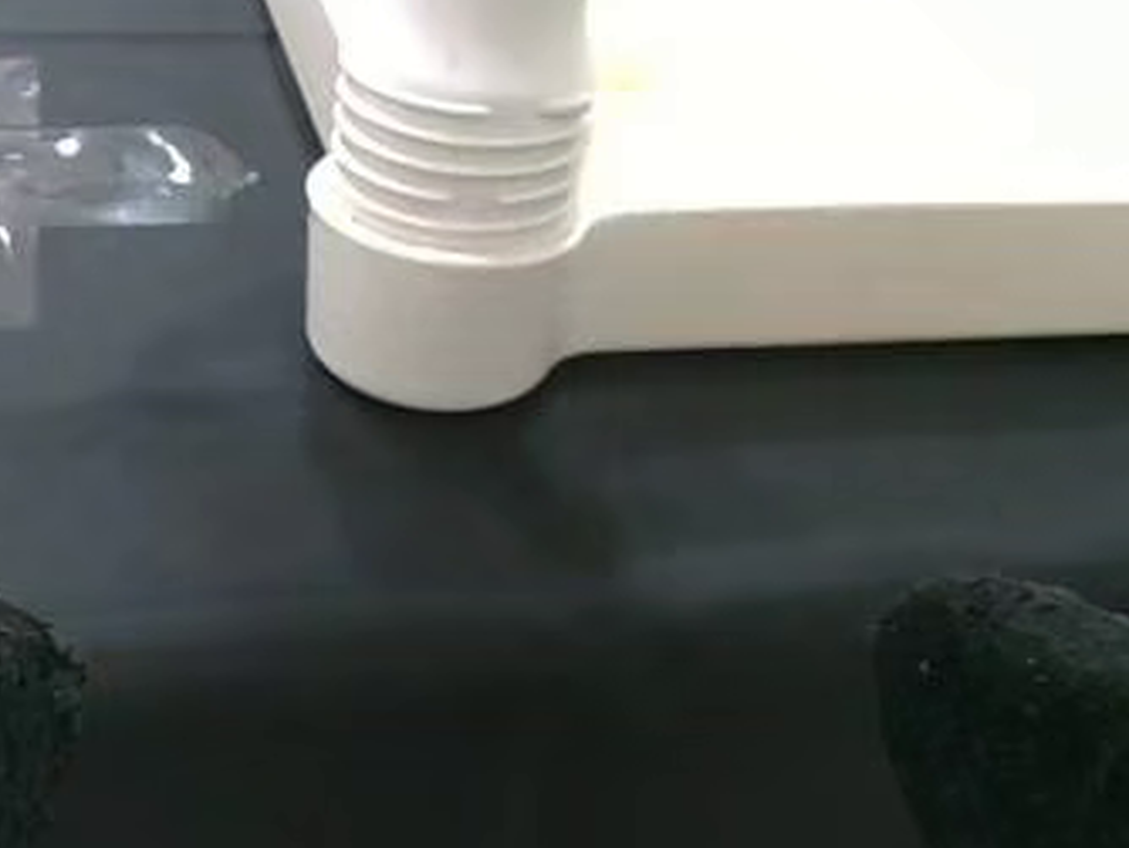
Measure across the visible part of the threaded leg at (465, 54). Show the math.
Actual size ≈ 4.6 cm
Edges: (340, 39), (588, 69)
Size in the image = √((588 − 340)² + (69 − 39)²) = 250 px
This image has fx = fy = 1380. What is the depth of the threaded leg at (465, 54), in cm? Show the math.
Depth = focal length × actual size ÷ size in the image = 1380 × 4.6 ÷ 250 = 25.4 cm
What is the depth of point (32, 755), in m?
0.094
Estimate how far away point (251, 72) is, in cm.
42.4
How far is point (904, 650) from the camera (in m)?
0.099
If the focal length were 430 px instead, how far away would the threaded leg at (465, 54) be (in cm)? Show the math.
Depth = focal length × actual size ÷ size in the image = 430 × 4.6 ÷ 250 = 7.9 cm
